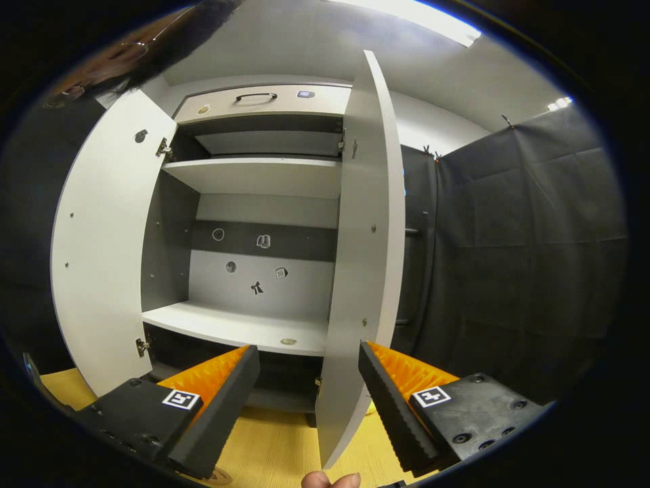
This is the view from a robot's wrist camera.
From where the picture was taken, the back panel at column 258, row 271 is about 70.3 centimeters away.
The estimated depth of the handle at column 256, row 95 from the camera is 44.9 centimeters.
In this image, the depth of the spot at pixel column 254, row 264 is roughly 70.3 centimeters.
From where the picture was taken, the spot at pixel column 280, row 244 is about 71.7 centimeters away.
The actual distance between the handle at column 256, row 95 and the back panel at column 258, row 271 is close to 63.7 centimeters.
